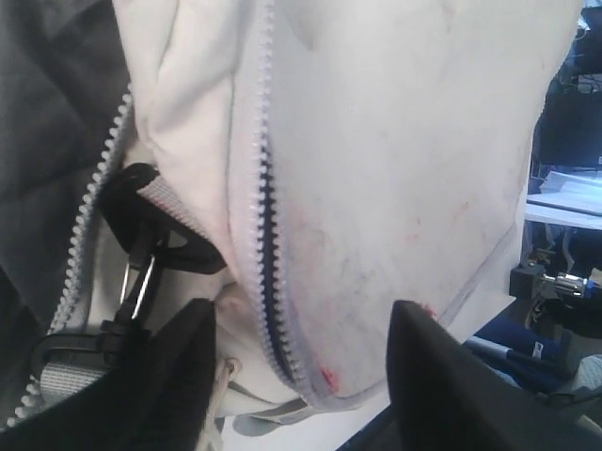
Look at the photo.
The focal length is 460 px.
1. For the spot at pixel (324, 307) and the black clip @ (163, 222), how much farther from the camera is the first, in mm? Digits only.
24
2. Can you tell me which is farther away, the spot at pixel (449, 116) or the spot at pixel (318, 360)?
spot at pixel (449, 116)
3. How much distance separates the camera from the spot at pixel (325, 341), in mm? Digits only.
157
